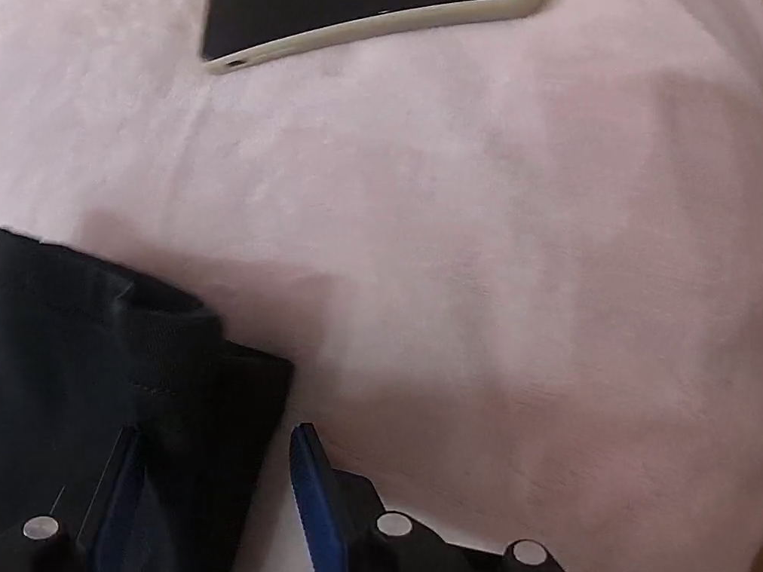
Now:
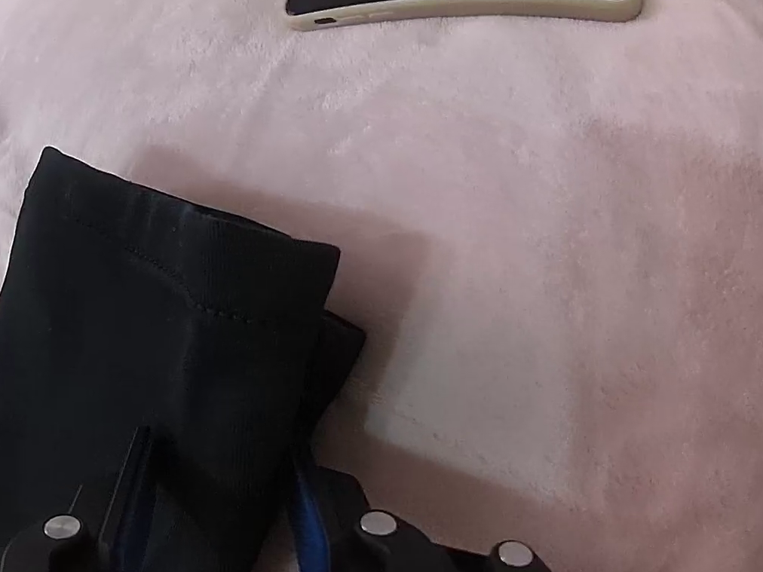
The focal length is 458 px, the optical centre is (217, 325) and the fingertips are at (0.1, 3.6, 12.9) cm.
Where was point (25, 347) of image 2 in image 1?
[11, 405]
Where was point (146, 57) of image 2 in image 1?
[81, 117]
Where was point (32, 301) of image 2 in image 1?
[10, 371]
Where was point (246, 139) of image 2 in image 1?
[173, 196]
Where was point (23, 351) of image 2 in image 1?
[10, 409]
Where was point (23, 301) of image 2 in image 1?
[2, 371]
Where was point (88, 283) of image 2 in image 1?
[54, 353]
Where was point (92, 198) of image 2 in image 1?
[46, 279]
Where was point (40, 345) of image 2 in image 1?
[23, 410]
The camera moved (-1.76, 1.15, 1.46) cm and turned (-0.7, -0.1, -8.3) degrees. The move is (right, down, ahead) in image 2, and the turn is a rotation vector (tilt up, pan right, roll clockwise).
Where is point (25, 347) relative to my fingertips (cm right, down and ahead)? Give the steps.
In image 1: (11, 405)
Lens distortion: too large to triangulate
Depth ~ 15.3 cm
Right of the camera ~ -6.8 cm
Down from the camera ~ 0.8 cm
From the fingertips = (right, down, depth) - fingertips = (-6.8, 0.8, 15.3) - (0.1, 3.6, 12.9) = (-6.9, -2.8, 2.4) cm
If I closed now, would that point be between the fingertips? no
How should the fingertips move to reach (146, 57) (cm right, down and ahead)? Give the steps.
In image 1: (81, 117)
Lens distortion: too large to triangulate
Depth ~ 17.9 cm
Right of the camera ~ -3.2 cm
Down from the camera ~ -12.0 cm
From the fingertips = (right, down, depth) - fingertips = (-3.2, -12.0, 17.9) - (0.1, 3.6, 12.9) = (-3.3, -15.6, 5.0) cm
If I closed now, would that point be between the fingertips? no
